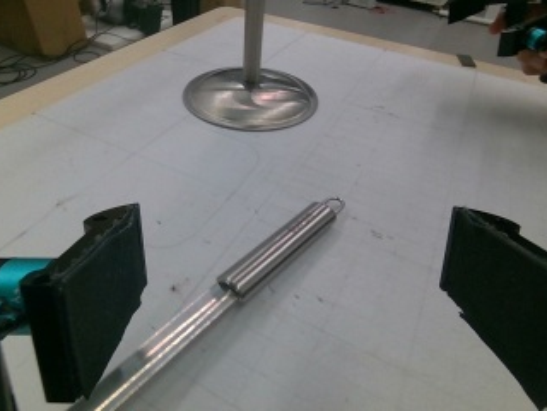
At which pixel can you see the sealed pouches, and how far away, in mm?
I don't see the sealed pouches anywhere in the frame.
